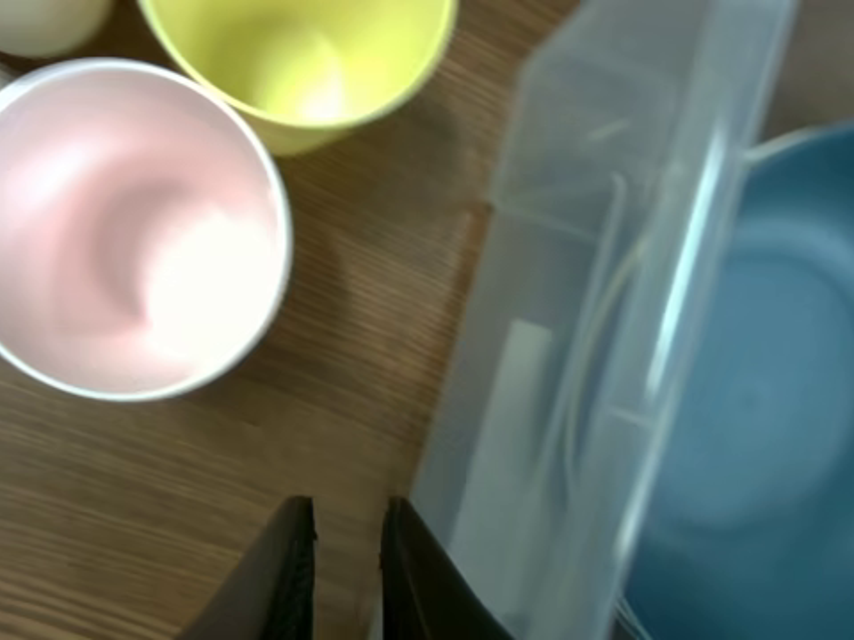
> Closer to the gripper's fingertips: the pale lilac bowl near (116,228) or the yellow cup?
the pale lilac bowl
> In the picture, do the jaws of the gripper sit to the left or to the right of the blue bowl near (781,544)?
left
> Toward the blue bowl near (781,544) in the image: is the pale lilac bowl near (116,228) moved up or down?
down
